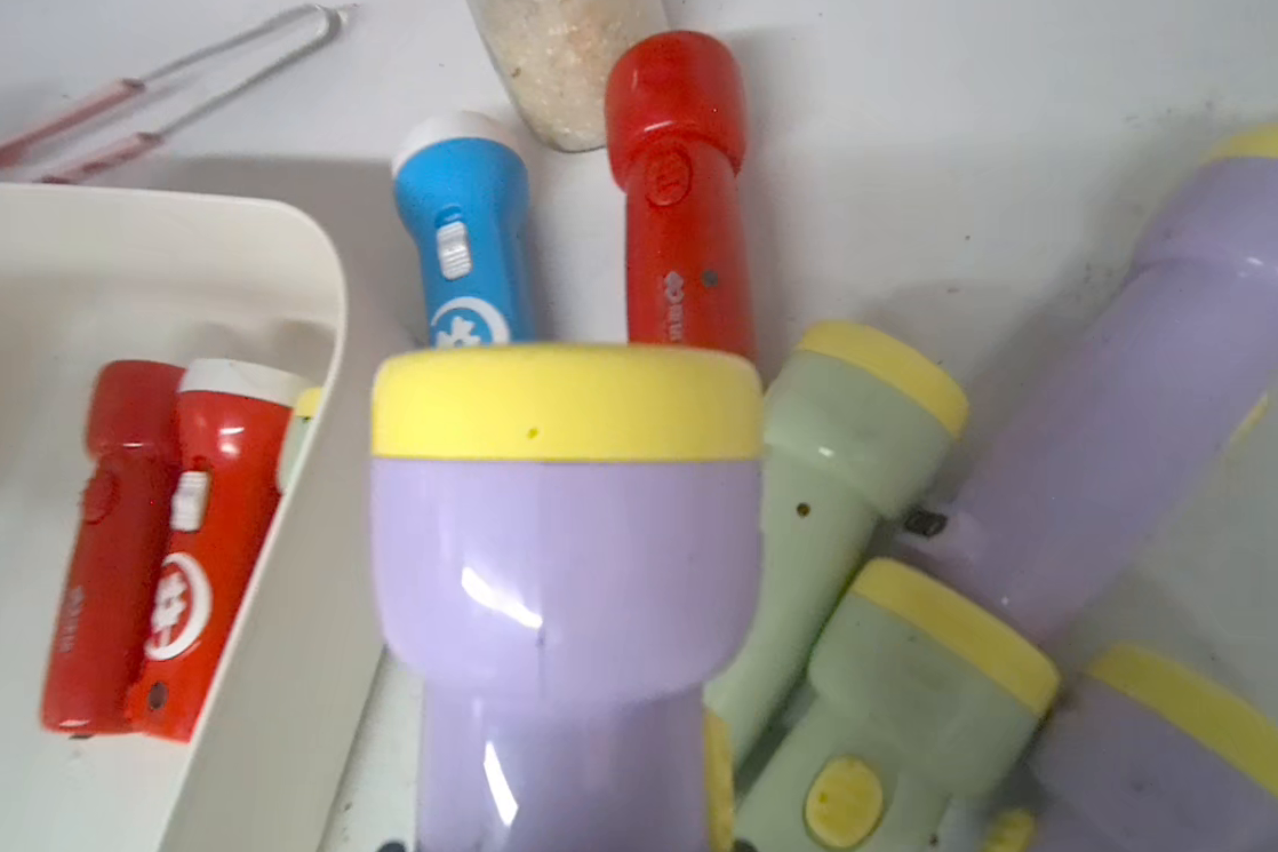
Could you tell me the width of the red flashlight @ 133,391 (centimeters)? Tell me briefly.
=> Just about 2.9 cm.
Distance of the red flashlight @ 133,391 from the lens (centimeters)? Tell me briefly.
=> Roughly 27.3 cm from the viewpoint.
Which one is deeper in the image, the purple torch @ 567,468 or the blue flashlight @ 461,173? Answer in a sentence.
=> I think the blue flashlight.
